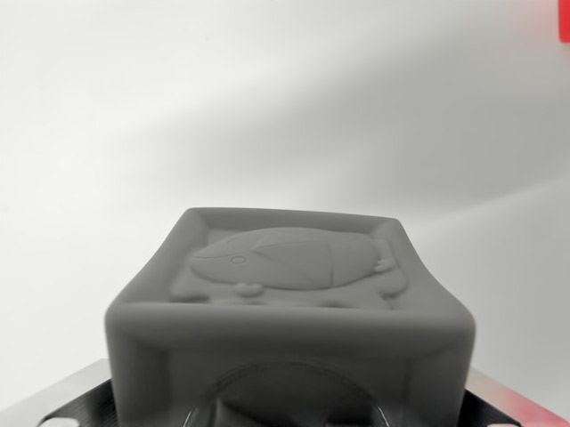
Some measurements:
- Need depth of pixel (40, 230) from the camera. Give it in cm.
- 23 centimeters.
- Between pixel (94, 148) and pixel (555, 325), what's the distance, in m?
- 0.26 meters.
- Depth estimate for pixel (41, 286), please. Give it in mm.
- 241 millimeters.
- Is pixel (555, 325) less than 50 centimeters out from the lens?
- Yes.
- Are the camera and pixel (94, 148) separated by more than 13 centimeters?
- Yes.
